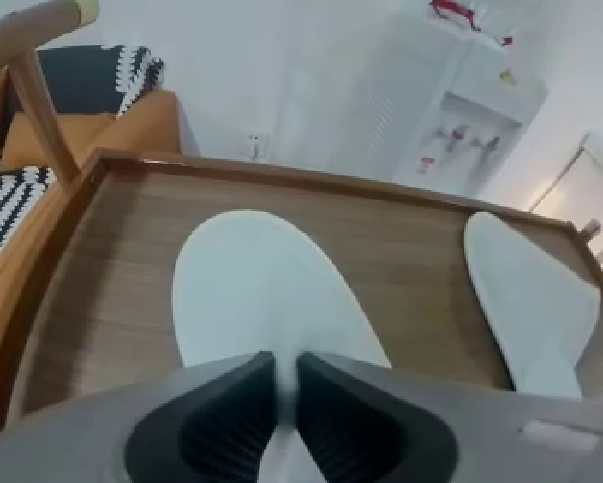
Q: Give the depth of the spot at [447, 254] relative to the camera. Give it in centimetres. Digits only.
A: 22.5
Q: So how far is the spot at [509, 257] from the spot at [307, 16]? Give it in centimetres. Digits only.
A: 65.7
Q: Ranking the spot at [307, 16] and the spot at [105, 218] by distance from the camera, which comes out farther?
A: spot at [307, 16]
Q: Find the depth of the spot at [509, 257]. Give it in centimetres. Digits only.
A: 23.4
